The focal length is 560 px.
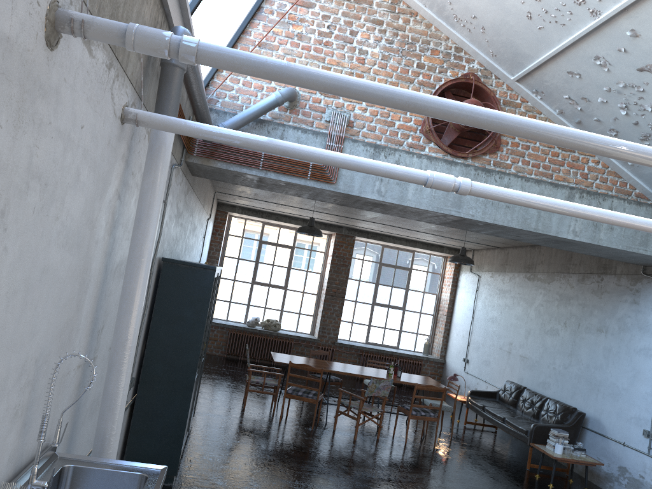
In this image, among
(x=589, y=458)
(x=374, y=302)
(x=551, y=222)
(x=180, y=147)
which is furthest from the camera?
(x=374, y=302)

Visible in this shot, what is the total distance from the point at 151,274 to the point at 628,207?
5.95 m

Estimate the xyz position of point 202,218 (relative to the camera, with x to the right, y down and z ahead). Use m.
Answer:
(-2.33, -0.50, 10.69)

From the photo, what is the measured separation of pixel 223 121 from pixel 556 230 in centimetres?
434

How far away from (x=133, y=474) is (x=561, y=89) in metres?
6.11

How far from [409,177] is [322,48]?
3.91 metres

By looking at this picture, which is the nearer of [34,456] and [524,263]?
[34,456]

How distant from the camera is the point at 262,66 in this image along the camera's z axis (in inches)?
84.5

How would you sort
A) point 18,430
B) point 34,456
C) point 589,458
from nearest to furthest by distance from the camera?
point 18,430
point 34,456
point 589,458

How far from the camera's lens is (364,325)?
16.0 meters

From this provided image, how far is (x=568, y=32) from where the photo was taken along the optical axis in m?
5.80

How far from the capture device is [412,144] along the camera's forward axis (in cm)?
701

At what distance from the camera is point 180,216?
711 cm

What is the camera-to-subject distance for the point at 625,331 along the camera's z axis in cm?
871

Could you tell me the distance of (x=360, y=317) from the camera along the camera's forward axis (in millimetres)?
16009

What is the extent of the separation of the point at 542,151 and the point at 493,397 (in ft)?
19.7

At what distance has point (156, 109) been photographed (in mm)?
3579

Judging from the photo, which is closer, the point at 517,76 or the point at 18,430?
the point at 18,430

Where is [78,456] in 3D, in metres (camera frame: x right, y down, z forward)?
(-1.34, 1.15, 3.07)

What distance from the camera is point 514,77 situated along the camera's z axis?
7011mm

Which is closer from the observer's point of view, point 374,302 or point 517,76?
point 517,76

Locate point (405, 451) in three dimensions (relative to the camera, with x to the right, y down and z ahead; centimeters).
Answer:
(123, 319, 871)

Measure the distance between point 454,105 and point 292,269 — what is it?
1361 centimetres
